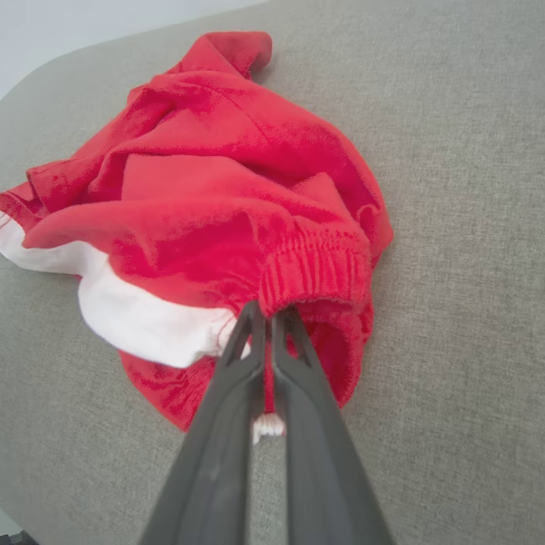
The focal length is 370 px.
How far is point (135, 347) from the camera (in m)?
0.14
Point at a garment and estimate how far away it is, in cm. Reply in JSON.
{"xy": [209, 210], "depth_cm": 12.9}
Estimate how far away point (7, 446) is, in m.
0.20
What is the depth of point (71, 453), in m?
0.18
